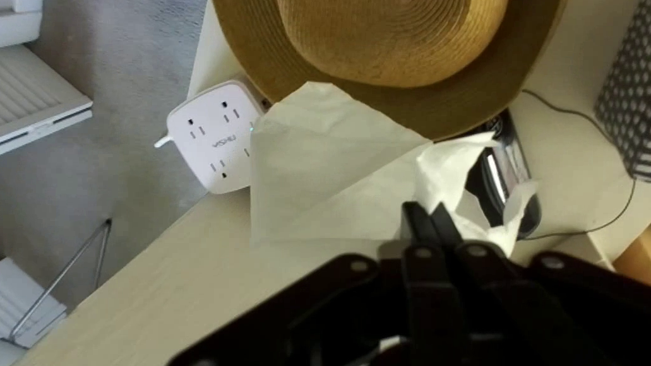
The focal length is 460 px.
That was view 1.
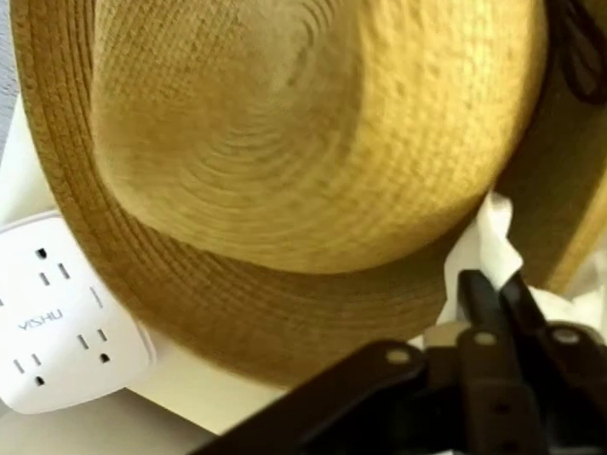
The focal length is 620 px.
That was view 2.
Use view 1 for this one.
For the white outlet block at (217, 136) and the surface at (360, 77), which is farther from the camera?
the white outlet block at (217, 136)

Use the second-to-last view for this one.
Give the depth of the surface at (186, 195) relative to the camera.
1436 millimeters

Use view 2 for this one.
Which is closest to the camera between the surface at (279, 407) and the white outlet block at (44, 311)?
the surface at (279, 407)

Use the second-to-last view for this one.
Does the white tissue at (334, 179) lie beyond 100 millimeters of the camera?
yes

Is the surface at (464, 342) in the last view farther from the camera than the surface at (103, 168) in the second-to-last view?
no

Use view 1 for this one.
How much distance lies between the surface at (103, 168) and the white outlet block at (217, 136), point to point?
1190 millimeters

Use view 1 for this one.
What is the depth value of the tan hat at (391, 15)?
310 millimeters

